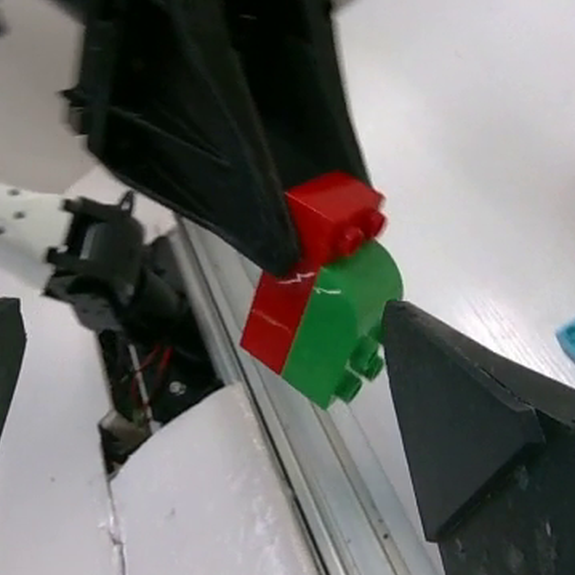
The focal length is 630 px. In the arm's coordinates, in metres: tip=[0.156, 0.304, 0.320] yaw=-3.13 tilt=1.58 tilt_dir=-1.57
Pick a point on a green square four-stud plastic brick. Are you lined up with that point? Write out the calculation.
Green square four-stud plastic brick: pixel (333, 353)
Going straight down, the gripper lands at: (517, 568)
Error right in the picture ≈ 0.008 m, ignoring height (the point only appears left of the landing spot because of the viewpoint)
Error up in the picture ≈ 0.015 m
Picture right, in the arm's axes = (cos(yaw), sin(yaw)) = (cos(-3.13), sin(-3.13)) = (-1.000, -0.012)
Picture up, in the arm's axes = (-sin(yaw), cos(yaw)) = (0.012, -1.000)
Move = error right * picture right + error up * picture up = 0.008 * (-1.000, -0.012) + 0.015 * (0.012, -1.000) = (-0.008, -0.015) m
Goal = tip + move = (0.156, 0.304) + (-0.008, -0.015) = (0.148, 0.289) m
Length of the move = sqrt((-0.008)^2 + (-0.015)^2) = 0.017 m
Lined up (within 0.02 m)? 0.017 < 0.02, so yes
